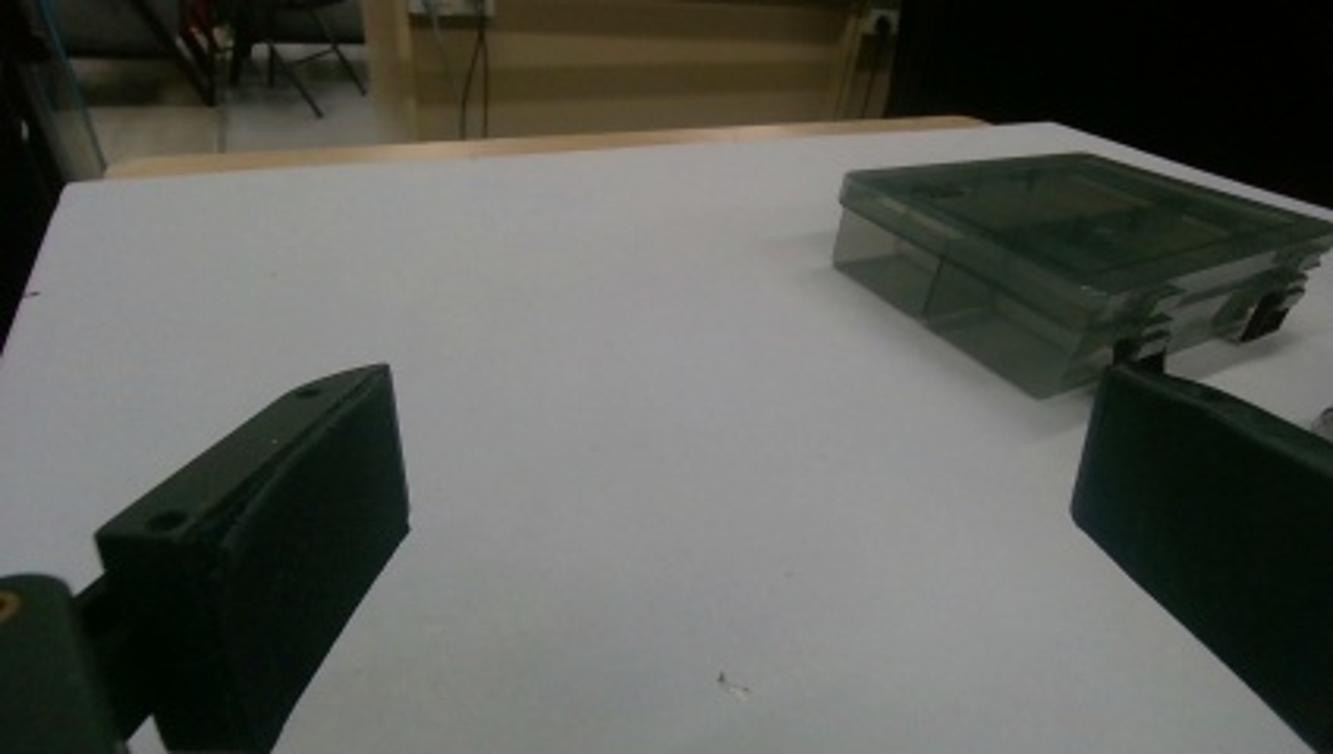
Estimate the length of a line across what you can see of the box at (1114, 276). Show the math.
True size ≈ 20.0 cm
Edge pixels: (853, 276), (1306, 276)
Size in the image = 1306 - 853 = 453 px
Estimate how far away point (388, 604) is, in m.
0.160
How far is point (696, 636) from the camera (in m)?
0.162
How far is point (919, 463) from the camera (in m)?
0.225
